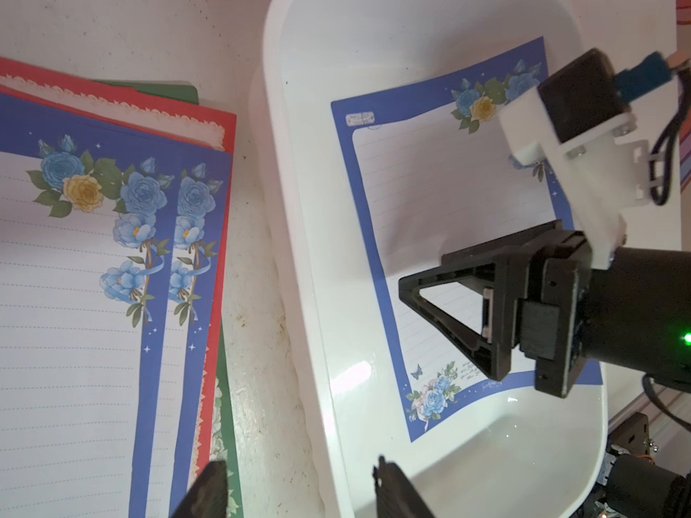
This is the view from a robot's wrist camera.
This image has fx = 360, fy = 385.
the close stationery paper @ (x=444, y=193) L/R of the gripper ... right
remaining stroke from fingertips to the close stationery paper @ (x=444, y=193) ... 23 centimeters
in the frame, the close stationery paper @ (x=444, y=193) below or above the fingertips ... above
